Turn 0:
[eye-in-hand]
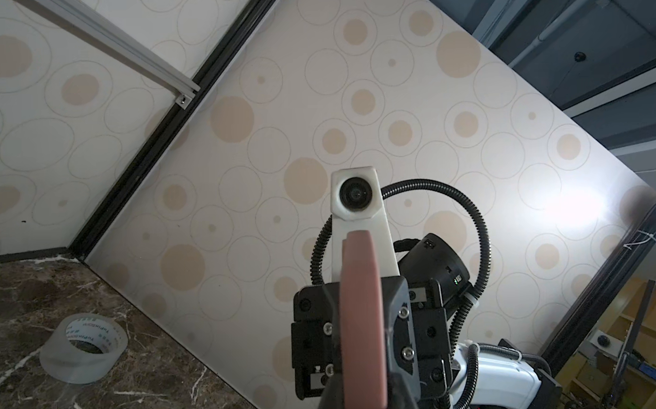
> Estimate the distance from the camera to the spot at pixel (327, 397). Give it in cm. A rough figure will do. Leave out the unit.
8
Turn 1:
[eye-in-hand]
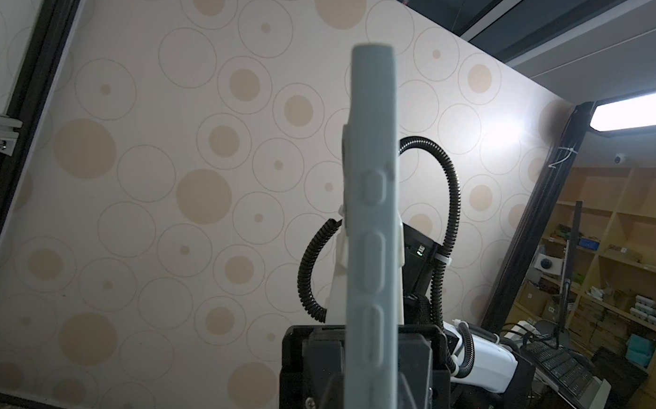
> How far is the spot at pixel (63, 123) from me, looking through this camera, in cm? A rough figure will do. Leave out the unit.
65
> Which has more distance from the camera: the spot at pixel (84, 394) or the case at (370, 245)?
spot at pixel (84, 394)
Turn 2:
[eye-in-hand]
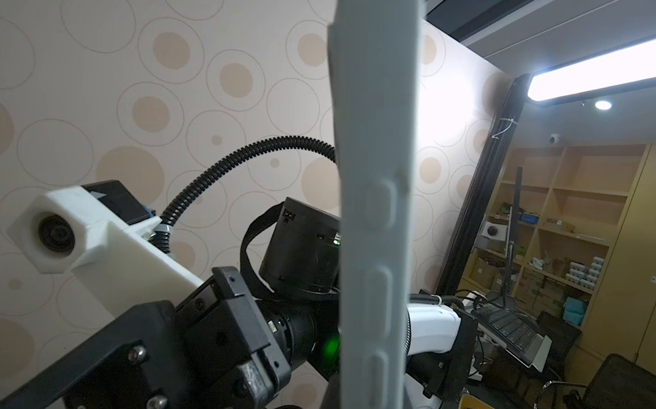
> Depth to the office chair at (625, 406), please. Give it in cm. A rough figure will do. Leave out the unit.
187
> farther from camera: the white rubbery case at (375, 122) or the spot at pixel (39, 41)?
spot at pixel (39, 41)
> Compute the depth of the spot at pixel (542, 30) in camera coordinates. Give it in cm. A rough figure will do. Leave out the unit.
207
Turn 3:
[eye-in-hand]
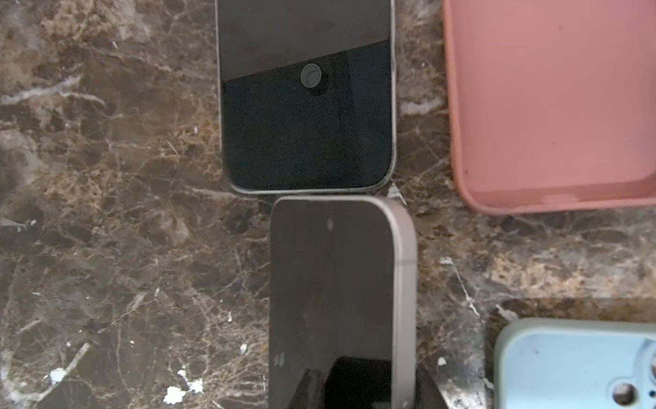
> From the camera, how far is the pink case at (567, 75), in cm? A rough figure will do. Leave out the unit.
10
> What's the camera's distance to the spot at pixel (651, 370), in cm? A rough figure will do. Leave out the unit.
10
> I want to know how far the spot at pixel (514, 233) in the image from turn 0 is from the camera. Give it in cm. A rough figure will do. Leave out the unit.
71
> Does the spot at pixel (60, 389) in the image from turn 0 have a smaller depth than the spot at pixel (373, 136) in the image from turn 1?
No.
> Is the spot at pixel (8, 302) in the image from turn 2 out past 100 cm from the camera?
No.
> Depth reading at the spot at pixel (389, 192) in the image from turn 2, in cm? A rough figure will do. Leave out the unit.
5
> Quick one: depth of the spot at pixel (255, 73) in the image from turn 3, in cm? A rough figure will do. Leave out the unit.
13
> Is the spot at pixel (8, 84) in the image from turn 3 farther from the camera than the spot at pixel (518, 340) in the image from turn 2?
No.
